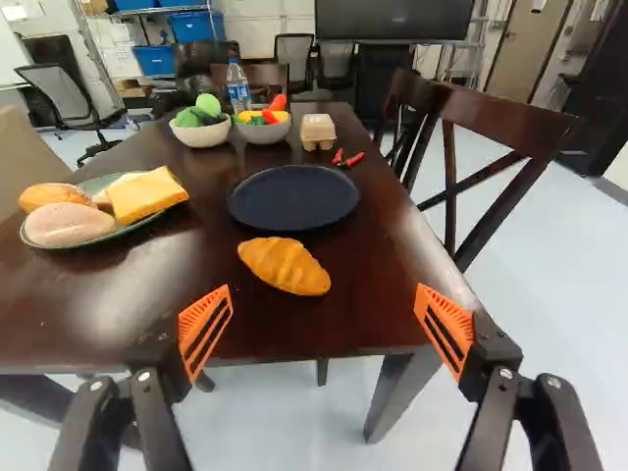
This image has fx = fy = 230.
The 3D distance between the croissant seen at (284, 266) and the dark table seen at (379, 310) comes to 126 mm.
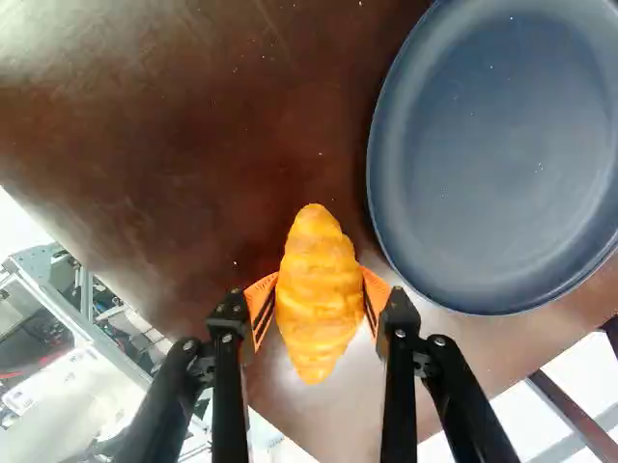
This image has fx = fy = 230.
The 3D distance between the surface at (388, 335) and the empty dark blue plate seen at (512, 145) comes to 180 mm.
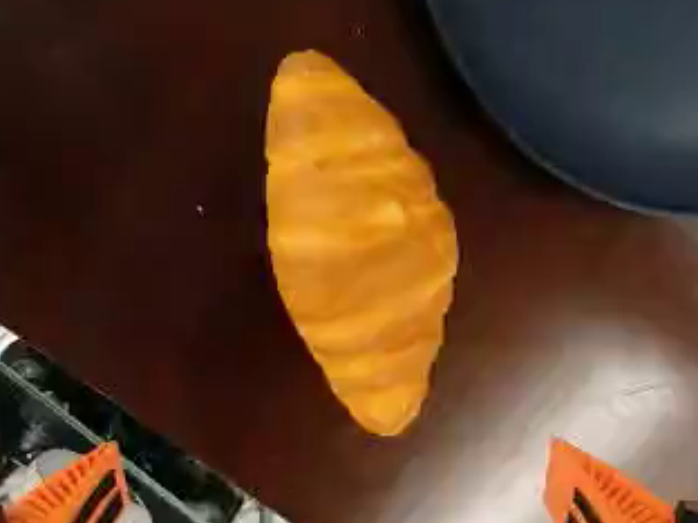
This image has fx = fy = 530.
The 3D distance between the surface at (168, 153) and the surface at (227, 432) comes to 120 mm.
